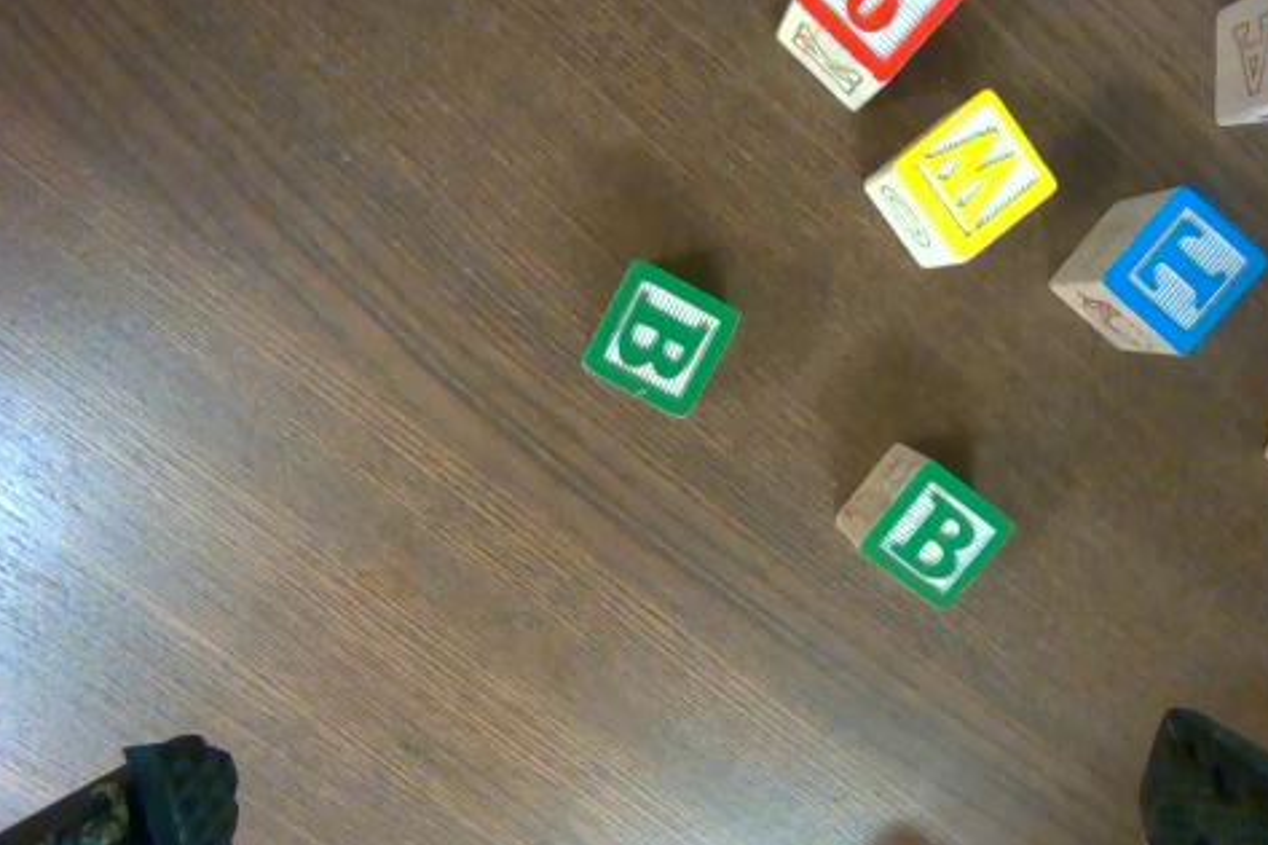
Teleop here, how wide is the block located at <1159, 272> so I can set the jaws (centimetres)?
4.0 centimeters.

